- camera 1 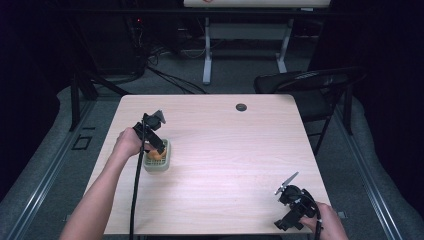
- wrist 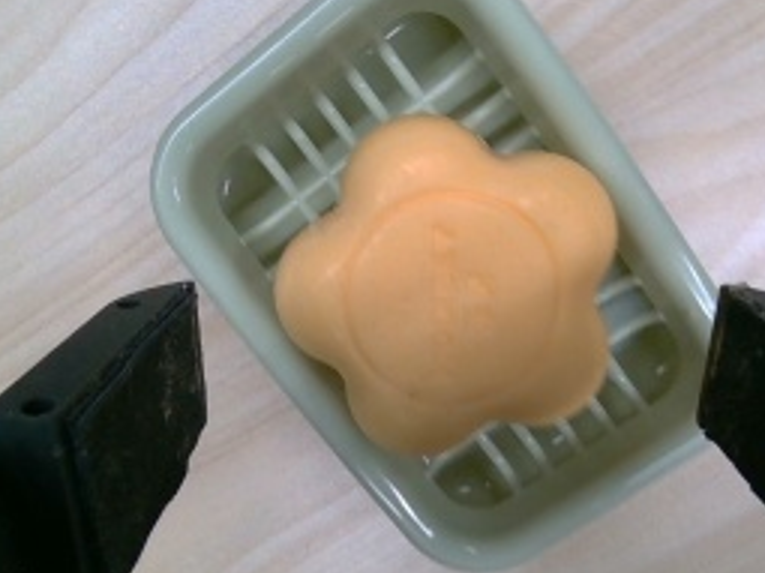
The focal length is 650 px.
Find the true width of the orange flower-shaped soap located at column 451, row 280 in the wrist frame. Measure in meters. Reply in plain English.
roughly 0.058 metres
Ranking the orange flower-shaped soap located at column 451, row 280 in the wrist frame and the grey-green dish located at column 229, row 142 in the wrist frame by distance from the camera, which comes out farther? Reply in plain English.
The grey-green dish is the farther one.
